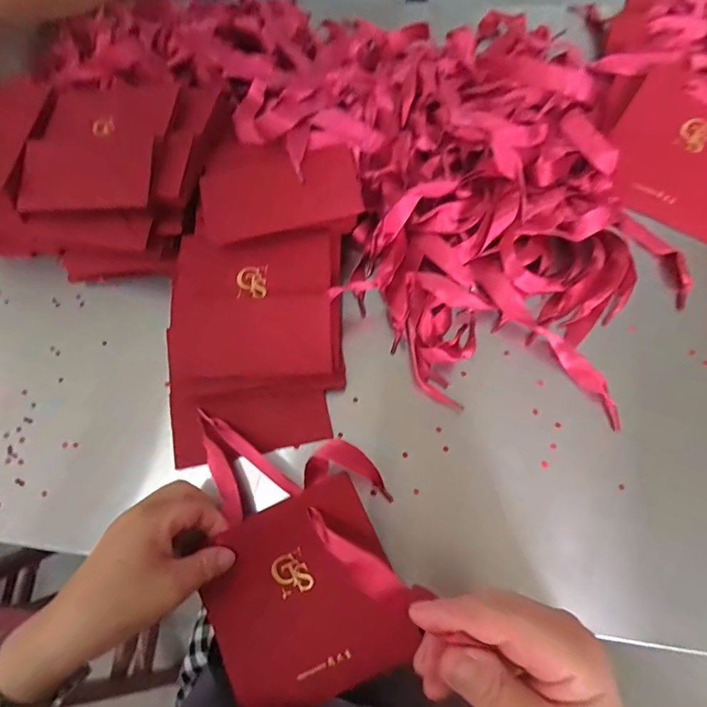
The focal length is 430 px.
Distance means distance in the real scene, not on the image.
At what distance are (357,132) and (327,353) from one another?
20.9cm

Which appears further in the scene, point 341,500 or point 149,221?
point 149,221

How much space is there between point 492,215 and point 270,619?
388mm

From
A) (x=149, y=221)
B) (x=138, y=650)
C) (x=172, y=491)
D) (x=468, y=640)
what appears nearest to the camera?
(x=468, y=640)

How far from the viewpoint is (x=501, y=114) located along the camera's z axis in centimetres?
43.7

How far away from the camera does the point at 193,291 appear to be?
376 millimetres

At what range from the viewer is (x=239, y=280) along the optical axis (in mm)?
387

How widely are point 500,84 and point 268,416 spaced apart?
410 mm

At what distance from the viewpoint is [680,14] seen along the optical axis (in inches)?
19.92

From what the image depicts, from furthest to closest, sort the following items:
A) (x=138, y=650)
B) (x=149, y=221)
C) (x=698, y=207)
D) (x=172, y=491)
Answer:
(x=138, y=650), (x=698, y=207), (x=149, y=221), (x=172, y=491)

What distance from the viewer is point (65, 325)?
441mm

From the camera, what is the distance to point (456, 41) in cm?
47.1

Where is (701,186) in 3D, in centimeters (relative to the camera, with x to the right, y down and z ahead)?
(35.0, -16.7, 44.9)

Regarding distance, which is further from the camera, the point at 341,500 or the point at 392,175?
the point at 392,175

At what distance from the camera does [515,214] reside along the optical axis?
401 millimetres

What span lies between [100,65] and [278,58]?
21.7 cm

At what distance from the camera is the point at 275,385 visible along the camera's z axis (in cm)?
37.7

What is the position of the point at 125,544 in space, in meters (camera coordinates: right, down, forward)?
(-0.146, 0.122, 0.263)

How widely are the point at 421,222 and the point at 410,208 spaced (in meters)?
0.018

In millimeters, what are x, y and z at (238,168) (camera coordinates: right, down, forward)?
(-102, -161, 381)

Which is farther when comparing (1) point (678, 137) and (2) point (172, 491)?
(1) point (678, 137)

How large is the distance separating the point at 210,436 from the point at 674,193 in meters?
0.519

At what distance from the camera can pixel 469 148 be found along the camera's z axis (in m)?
0.437
